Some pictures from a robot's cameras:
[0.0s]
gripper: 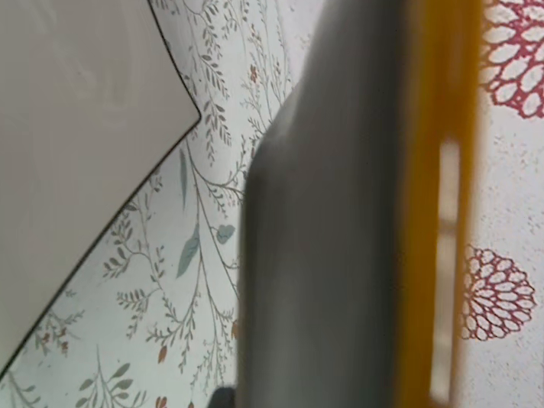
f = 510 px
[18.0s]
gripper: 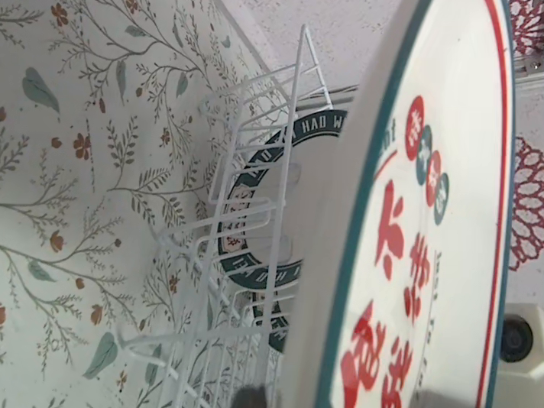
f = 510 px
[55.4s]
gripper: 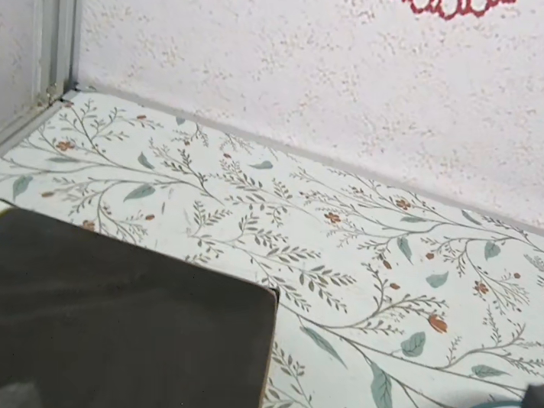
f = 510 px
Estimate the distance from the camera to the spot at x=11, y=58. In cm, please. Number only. 53.0
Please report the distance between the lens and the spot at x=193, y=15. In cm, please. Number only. 55.2
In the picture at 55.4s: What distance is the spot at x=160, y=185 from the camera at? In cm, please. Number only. 47.0
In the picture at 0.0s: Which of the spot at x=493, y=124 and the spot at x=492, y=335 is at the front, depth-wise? spot at x=493, y=124
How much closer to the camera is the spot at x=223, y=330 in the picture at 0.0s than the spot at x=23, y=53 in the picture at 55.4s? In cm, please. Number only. 13.7
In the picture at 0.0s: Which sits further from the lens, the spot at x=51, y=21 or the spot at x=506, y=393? spot at x=506, y=393
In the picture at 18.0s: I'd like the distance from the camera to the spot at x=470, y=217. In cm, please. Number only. 21.4
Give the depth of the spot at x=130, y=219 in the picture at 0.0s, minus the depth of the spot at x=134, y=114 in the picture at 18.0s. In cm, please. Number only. -9.5
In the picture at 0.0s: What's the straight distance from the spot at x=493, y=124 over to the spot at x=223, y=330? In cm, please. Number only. 35.9
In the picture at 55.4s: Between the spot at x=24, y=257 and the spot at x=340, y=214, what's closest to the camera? spot at x=24, y=257
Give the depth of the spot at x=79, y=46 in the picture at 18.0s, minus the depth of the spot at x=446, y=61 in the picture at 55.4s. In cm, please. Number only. -19.5
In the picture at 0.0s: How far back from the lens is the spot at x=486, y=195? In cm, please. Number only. 61.6
